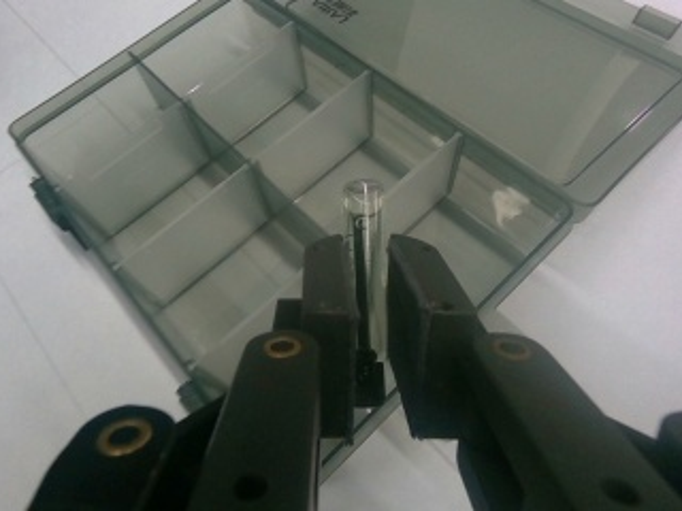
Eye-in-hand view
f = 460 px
Q: Guess how far pixel (163, 420) is from the lens.
A: 5.9 cm
Q: Please compute the straight-line distance between pixel (297, 399) and pixel (131, 173).
A: 17.1 cm
Q: i need the depth for pixel (585, 484)
A: 4.8 cm
Q: Range to pixel (297, 399)?
A: 6.0 cm
Q: Need depth of pixel (131, 173) from the camera.
A: 19.7 cm
Q: Does pixel (646, 422) appear deeper in the image than pixel (5, 182)? Yes or no?
A: No
Q: How far would I have to move to get from pixel (5, 182) to pixel (585, 484) in a straight line?
A: 28.3 cm
Q: How far into the scene is pixel (82, 305), counting from the camera?
A: 20.2 cm
